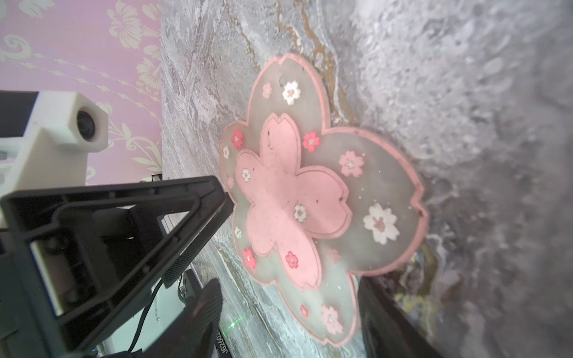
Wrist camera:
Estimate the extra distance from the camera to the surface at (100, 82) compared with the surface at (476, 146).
234 mm

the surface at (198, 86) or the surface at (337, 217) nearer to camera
The surface at (337, 217)

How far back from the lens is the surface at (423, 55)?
68 mm

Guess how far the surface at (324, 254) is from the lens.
111 mm

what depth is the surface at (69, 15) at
246 mm

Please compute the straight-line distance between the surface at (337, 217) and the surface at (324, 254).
24 mm

